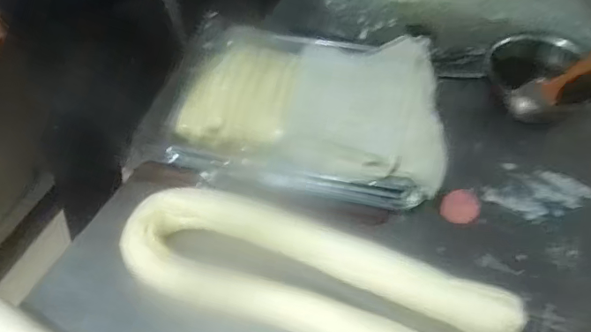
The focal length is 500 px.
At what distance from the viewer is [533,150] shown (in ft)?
2.781

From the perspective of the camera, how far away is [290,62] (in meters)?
0.743

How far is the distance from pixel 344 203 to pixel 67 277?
376mm

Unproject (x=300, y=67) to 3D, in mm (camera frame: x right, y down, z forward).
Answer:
(7, -144, 732)

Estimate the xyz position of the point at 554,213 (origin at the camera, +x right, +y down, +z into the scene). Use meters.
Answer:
(0.369, 0.067, 0.713)

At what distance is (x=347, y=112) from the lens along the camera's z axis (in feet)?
2.225

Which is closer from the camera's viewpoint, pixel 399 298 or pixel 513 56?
pixel 399 298

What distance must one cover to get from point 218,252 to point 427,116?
1.121ft

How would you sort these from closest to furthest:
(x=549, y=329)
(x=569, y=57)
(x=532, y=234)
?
(x=549, y=329), (x=532, y=234), (x=569, y=57)

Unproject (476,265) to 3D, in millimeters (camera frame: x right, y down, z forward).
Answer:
(239, 131, 660)

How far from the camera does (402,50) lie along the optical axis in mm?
766

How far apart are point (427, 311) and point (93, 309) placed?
418 mm

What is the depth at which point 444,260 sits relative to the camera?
26.38 inches

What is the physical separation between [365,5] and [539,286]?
0.667 metres

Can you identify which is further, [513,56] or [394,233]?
[513,56]

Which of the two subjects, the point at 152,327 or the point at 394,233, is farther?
the point at 394,233

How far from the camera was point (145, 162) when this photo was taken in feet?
2.320

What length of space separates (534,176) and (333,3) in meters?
0.540

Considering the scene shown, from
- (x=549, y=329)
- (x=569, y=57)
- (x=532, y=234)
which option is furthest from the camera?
(x=569, y=57)

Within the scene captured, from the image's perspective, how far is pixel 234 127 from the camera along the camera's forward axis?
27.53 inches

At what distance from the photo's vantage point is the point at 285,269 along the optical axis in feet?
2.216

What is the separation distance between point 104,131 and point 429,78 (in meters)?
0.604

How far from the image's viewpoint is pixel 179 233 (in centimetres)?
66.9
